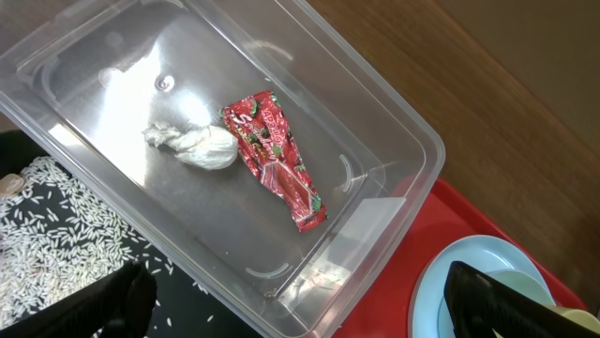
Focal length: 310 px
Prompt: What's the camera's distance to the white tissue at (204, 146)?
(A) 80.9 centimeters
(B) 54.3 centimeters
(C) 36.5 centimeters
(D) 24.5 centimeters
Response: D

Prompt: Should you shift left or right to be lined up with the white tissue at (204, 146)?
(A) left
(B) right
Response: A

